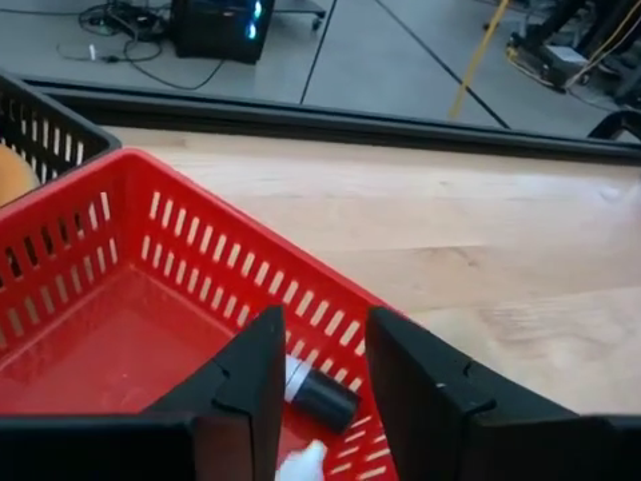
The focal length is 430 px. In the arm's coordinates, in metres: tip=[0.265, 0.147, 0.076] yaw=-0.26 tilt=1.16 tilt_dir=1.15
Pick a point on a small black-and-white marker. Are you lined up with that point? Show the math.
Small black-and-white marker: at (314, 393)
Spot straight below the gripper: (237, 443)
Offset right in the image ~ 0.025 m
Offset up in the image ~ 0.014 m
Image right, in the arm's axes = (cos(yaw), sin(yaw)) = (cos(-0.26), sin(-0.26)) = (0.966, -0.257)
Image up, in the arm's axes = (-sin(yaw), cos(yaw)) = (0.257, 0.966)
Move = offset right * image right + offset up * image up = 0.025 * (0.966, -0.257) + 0.014 * (0.257, 0.966) = (0.028, 0.007) m
Target = tip + move = (0.265, 0.147) + (0.028, 0.007) = (0.293, 0.154) m
Distance to move = sqrt(0.028**2 + 0.007**2) = 0.029 m
Lined up (within 0.02 m)? 0.029 >= 0.02, so no
